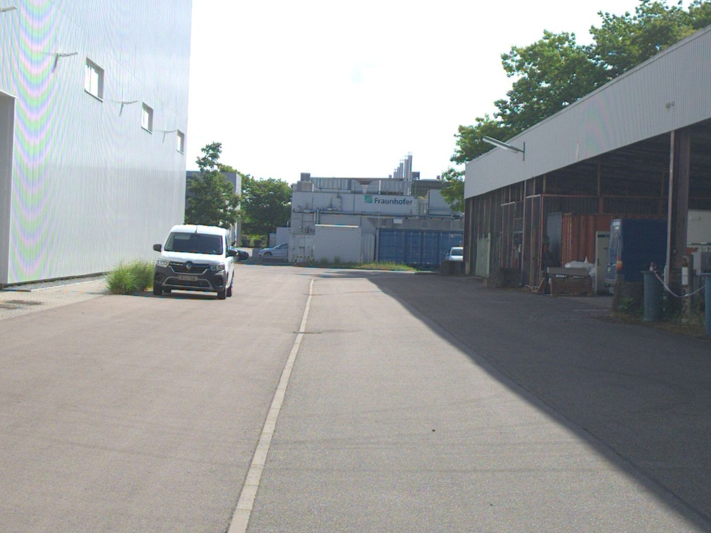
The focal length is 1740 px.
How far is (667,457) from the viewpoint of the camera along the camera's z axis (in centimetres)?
1234

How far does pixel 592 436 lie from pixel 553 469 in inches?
82.0

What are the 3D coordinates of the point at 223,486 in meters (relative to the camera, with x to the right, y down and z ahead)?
(-0.82, 1.37, 10.86)

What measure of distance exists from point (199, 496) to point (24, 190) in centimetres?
3026

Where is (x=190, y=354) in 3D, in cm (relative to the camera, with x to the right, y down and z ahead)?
(-209, 111, 2202)

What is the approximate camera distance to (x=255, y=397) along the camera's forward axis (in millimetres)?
16777

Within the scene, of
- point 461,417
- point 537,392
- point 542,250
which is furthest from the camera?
point 542,250

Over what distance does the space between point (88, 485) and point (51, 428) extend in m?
2.63

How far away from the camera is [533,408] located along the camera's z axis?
1618 centimetres

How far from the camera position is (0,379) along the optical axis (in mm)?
16738

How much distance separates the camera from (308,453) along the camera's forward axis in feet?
41.5

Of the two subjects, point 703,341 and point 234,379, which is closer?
point 234,379

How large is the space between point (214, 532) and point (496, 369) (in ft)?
39.6

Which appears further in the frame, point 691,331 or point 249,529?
point 691,331

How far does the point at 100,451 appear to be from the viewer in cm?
1195

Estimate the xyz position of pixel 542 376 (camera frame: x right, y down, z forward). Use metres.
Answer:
(2.18, 1.27, 20.36)

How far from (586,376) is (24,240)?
22.1m

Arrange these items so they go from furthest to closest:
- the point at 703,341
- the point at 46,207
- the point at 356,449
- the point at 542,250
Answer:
the point at 542,250 > the point at 46,207 > the point at 703,341 > the point at 356,449

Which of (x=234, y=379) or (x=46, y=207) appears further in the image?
(x=46, y=207)

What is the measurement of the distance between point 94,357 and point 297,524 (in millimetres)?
10871

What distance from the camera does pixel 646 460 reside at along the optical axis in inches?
478

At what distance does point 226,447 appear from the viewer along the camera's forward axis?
1284 centimetres

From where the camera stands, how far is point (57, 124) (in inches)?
1713
